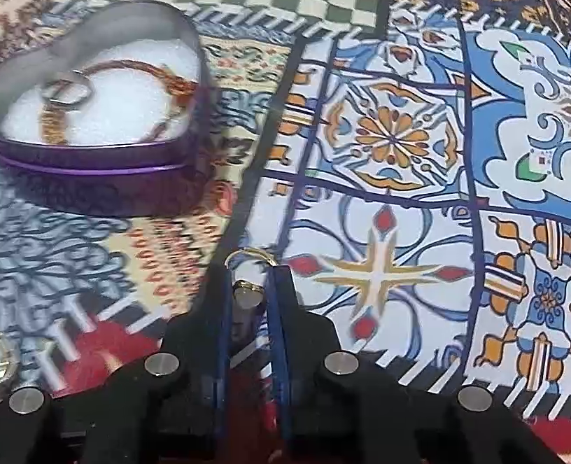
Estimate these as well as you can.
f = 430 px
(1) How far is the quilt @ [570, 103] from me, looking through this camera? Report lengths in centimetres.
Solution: 17.3 cm
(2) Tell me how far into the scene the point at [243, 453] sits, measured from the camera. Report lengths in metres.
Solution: 0.098 m
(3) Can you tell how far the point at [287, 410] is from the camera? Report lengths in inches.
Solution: 3.0 in
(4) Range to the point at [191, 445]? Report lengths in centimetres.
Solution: 7.0 cm
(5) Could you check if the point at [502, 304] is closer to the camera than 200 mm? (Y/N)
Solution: Y
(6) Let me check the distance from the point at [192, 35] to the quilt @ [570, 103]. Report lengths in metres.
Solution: 0.182 m
